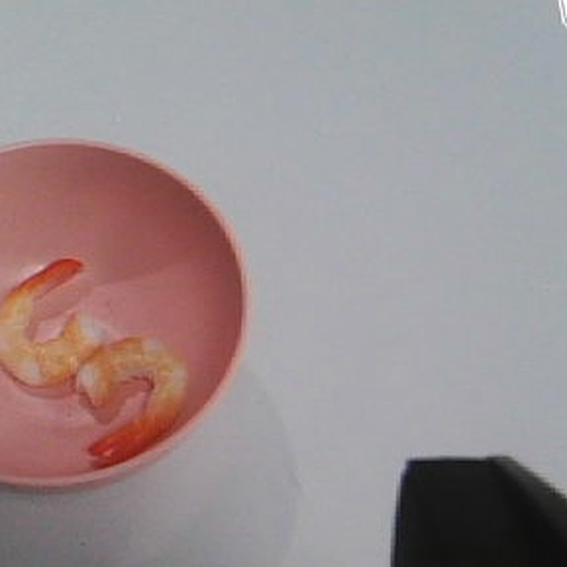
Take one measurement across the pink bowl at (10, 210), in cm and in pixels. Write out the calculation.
Real size ≈ 12.6 cm
Edge pixels: (50, 142), (50, 485)
Size in pixels = 485 - 142 = 343 px
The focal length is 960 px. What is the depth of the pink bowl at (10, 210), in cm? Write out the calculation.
Distance from the camera = focal length * real size / size in pixels = 960 * 12.6 / 343 = 35.3 cm
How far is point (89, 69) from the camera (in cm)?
46.4
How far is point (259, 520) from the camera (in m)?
0.35
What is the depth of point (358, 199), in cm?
42.8
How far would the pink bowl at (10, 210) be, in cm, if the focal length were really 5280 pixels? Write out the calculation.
Distance from the camera = focal length * real size / size in pixels = 5280 * 12.6 / 343 = 194.0 cm
